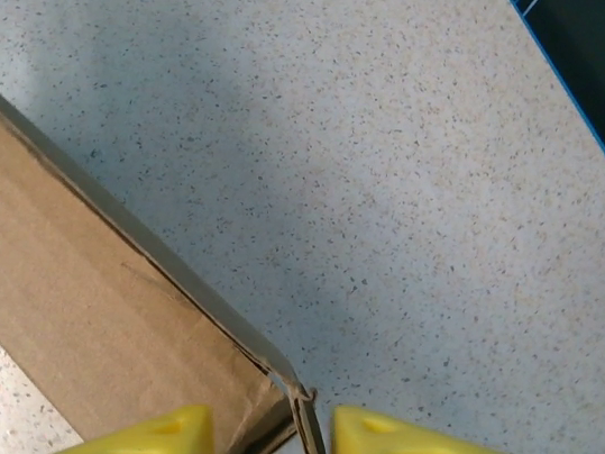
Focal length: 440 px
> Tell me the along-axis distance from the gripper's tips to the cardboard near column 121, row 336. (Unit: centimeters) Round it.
4
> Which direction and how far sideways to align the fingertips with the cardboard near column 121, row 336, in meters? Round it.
left by 0.04
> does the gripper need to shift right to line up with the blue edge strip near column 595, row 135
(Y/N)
Y
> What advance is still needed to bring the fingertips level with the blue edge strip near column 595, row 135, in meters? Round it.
0.34
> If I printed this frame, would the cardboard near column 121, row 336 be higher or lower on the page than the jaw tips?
higher
